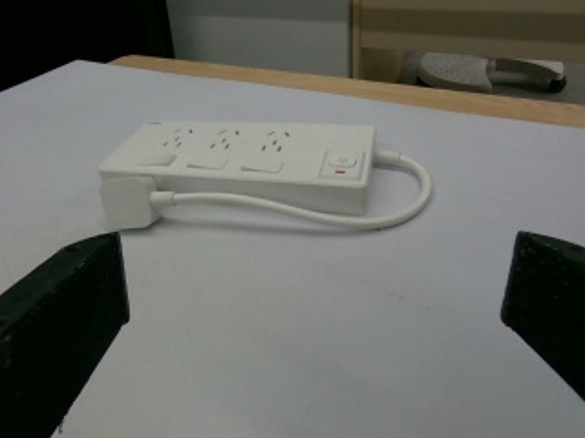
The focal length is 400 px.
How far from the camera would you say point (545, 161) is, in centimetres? 30.9cm
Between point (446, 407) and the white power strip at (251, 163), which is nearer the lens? point (446, 407)
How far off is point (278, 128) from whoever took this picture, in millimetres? 335mm
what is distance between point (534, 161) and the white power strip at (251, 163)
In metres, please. 0.217m
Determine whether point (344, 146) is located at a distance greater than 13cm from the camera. yes
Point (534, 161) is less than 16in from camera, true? yes
